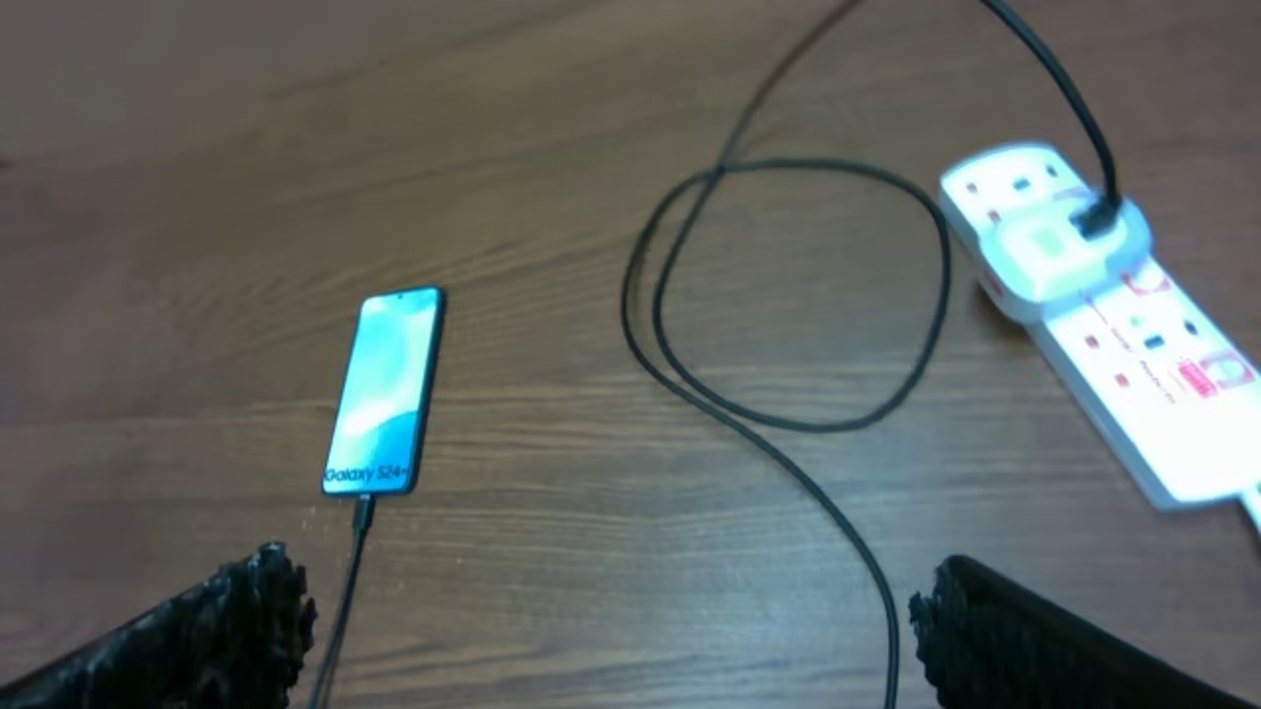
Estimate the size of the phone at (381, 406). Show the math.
Real span ≈ 15.4 cm
Edges: (367, 491), (400, 293)
Span in pixels = √((400 − 367)² + (491 − 293)²) = 201 px
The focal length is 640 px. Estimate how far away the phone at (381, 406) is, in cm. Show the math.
Distance = focal length × real span ÷ span in pixels = 640 × 15.4 ÷ 201 = 49.0 cm
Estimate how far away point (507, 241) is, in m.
0.50
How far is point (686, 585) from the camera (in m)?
0.35
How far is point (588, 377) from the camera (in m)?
0.42
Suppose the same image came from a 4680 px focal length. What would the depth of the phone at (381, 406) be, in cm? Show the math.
Distance = focal length × real span ÷ span in pixels = 4680 × 15.4 ÷ 201 = 358.6 cm
